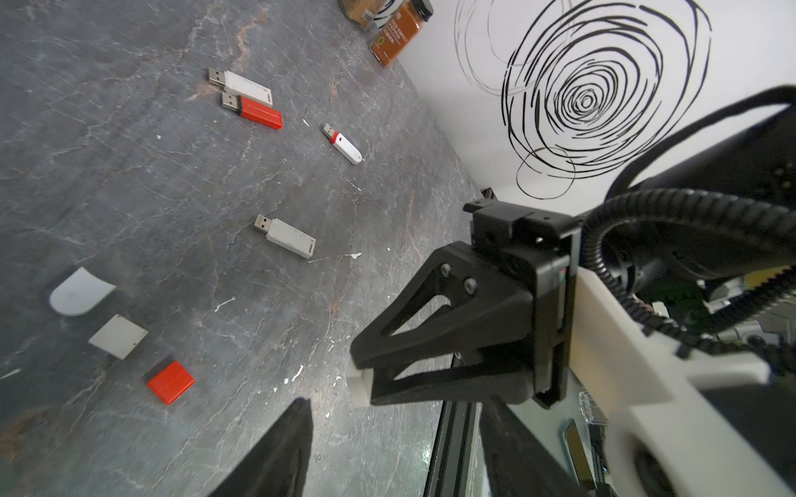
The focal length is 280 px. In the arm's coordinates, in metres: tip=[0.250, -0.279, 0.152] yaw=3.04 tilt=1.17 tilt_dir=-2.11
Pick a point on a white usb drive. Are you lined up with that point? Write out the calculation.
White usb drive: pixel (344, 145)
Spot straight below the gripper: (240, 415)
Gap right in the picture ≈ 0.045 m
Gap up in the picture ≈ 0.266 m
Picture right, in the arm's axes = (cos(yaw), sin(yaw)) = (cos(3.04), sin(3.04)) = (-0.995, 0.101)
Picture up, in the arm's axes = (-sin(yaw), cos(yaw)) = (-0.101, -0.995)
Move = gap right × picture right + gap up × picture up = 0.045 × (-0.995, 0.101) + 0.266 × (-0.101, -0.995) = (-0.072, -0.260) m
New position = tip + move = (0.250, -0.279) + (-0.072, -0.260) = (0.178, -0.539) m
Distance to move = √((-0.072)² + (-0.260)²) = 0.270 m
Lined up (within 0.02 m)? 0.270 ≥ 0.02, so no
